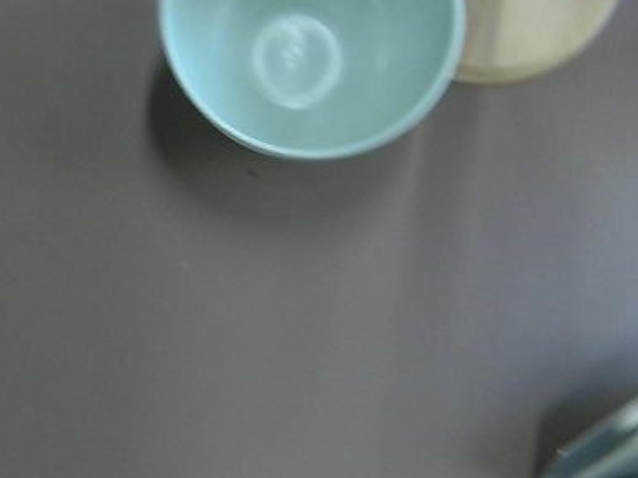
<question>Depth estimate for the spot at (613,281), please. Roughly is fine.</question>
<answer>Approximately 0.41 metres</answer>
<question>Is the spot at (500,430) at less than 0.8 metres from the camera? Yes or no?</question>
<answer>Yes</answer>
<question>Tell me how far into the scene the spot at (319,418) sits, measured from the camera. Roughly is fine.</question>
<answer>Approximately 0.38 metres</answer>
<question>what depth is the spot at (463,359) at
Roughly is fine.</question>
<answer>Approximately 0.40 metres</answer>
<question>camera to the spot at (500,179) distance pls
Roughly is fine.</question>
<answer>Approximately 0.42 metres</answer>
